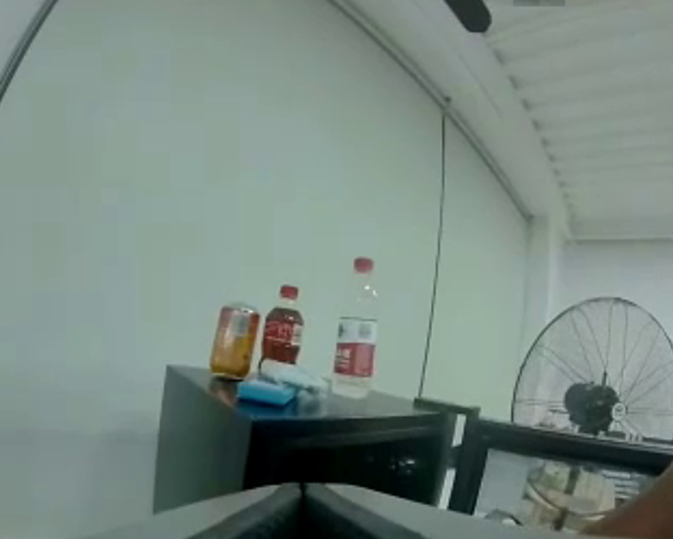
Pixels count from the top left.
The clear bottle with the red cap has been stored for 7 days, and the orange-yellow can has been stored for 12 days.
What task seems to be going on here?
The gripper may be about to handle the items on top of the dark cabinet, though it isn't holding any of them yet.
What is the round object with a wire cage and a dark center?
It is a large fan.
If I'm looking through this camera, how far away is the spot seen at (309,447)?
Its depth is about 29 cm.
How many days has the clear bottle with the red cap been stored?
It has been stored for 7 days.
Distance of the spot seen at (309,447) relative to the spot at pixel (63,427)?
Just about 67 cm.
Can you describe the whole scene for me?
A dark, box-shaped cabinet stands near a pale wall, with a can, two plastic bottles and some small blue and white items on top. A large fan with a wire cage is off to the right, under a white ridged ceiling. Part of the gripper shows along the bottom edge.
